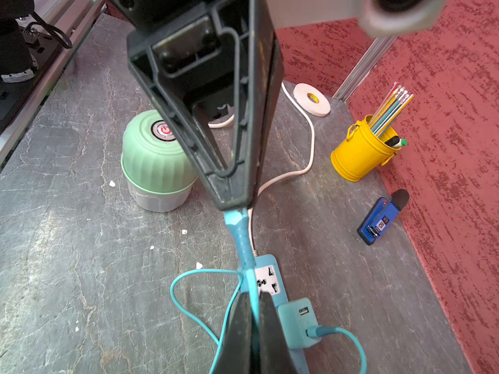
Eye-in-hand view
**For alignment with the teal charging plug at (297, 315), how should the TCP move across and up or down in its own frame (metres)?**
Move the gripper 0.041 metres right and 0.125 metres down.

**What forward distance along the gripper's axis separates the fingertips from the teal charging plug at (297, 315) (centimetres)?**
8.1 centimetres forward.

